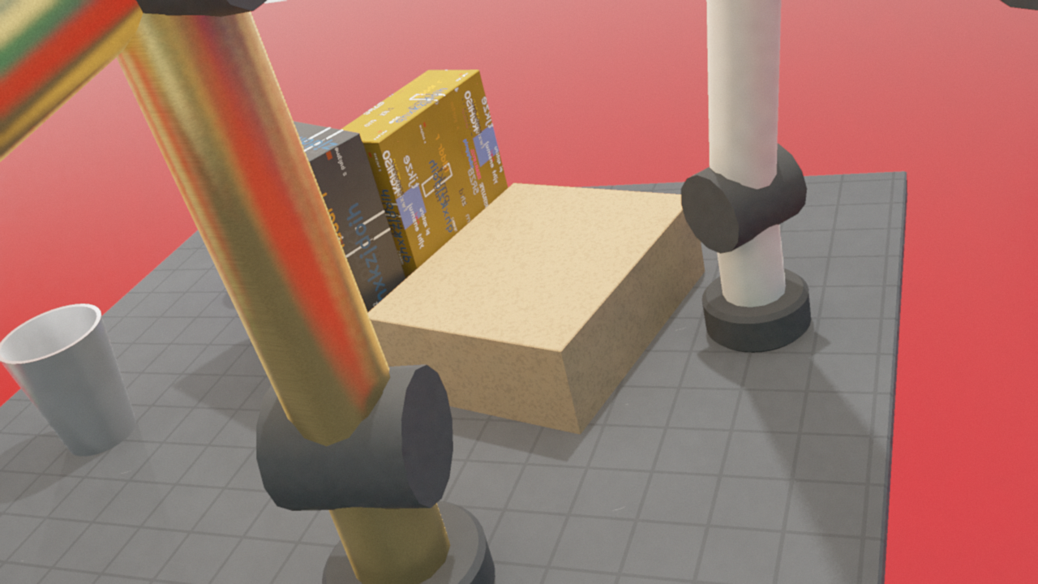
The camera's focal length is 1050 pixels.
(1) Camera distance of the cup at (71, 377)?
Solution: 87.9 centimetres
(2) Camera distance of the point at (767, 309)?
Solution: 83.1 centimetres
(3) Camera distance of the box at (544, 301)?
Solution: 82.8 centimetres
(4) Camera distance of the point at (495, 168)?
Solution: 100.5 centimetres
(5) Camera distance of the point at (643, 311)?
Solution: 86.9 centimetres
(6) Camera distance of the point at (127, 118)?
Solution: 470.5 centimetres
(7) Estimate the distance from the camera to the point at (616, 53).
Solution: 403.1 centimetres
(8) depth check: the point at (397, 453) vs the point at (447, 166), which is farther
Solution: The point at (447, 166)
